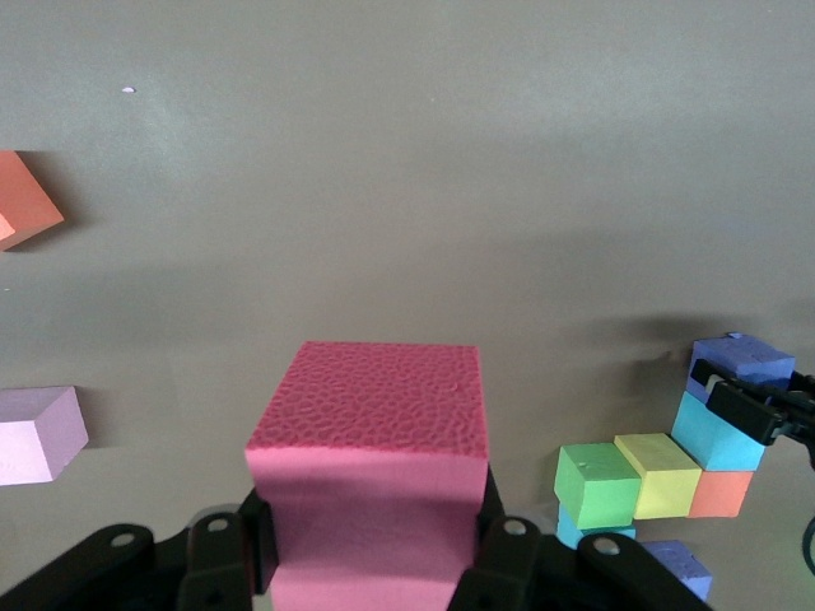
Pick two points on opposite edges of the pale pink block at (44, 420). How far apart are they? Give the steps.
Real size ≈ 8.3 cm
Edge pixels: (44, 387), (44, 483)
Apparent size = 483 − 387 = 96 px
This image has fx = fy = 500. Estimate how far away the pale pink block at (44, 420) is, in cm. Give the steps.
Depth = focal length × real size / apparent size = 500 × 8.3 / 96 = 43.2 cm
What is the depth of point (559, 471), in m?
0.538
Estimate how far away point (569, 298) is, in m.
0.478
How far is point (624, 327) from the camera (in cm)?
49.6
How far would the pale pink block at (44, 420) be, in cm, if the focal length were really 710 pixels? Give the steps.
Depth = focal length × real size / apparent size = 710 × 8.3 / 96 = 61.4 cm
